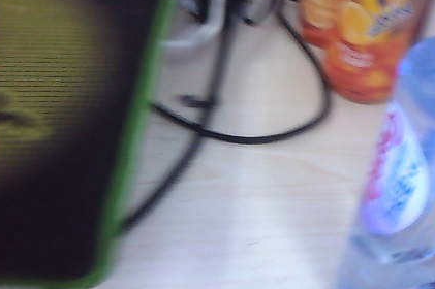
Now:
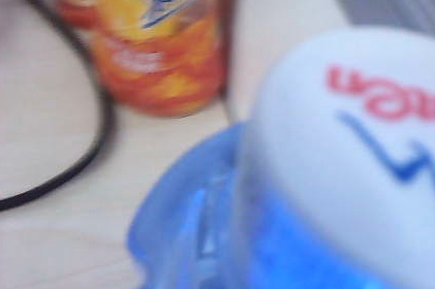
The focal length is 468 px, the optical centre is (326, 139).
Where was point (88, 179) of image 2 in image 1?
[313, 133]
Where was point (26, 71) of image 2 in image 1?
[278, 66]
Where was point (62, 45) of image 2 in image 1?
[299, 53]
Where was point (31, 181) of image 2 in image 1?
[280, 129]
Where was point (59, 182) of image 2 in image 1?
[297, 132]
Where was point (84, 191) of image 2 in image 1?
[310, 140]
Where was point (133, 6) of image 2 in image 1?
[365, 21]
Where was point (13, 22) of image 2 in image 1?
[271, 37]
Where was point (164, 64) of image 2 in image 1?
[372, 62]
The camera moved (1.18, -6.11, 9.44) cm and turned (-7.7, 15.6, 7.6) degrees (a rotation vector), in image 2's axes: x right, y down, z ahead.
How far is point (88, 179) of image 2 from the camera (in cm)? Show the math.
Match in image 1: (313, 133)
Lens distortion: small
Without the rotation = (313, 133) rotated by (7.7, -15.6, -7.6) degrees = (175, 78)
Parallax in y = 78 - 179 = -101 px
Pixels from centre = 78 - 139 = -61 px
Depth = (focal length * move down - pixels from centre * move ahead) / parallax = (468 * (-6.11) - (-61) * 9.44) / (-101) = (-2859.48 - (-575.84)) / (-101) = -2283.64 / (-101) = 22.6 cm
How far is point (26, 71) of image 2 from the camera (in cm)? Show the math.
Match in image 1: (278, 66)
Lens distortion: small
Without the rotation = (278, 66) rotated by (7.7, -15.6, -7.6) degrees = (123, 9)
Parallax in x = 123 - 26 = 97 px
Pixels from centre = 123 - 326 = -203 px
Depth = (focal length * move right - pixels from centre * move ahead) / parallax = (468 * 1.18 - (-203) * 9.44) / 97 = (552.24 - (-1916.32)) / 97 = 2468.56 / 97 = 25.4 cm
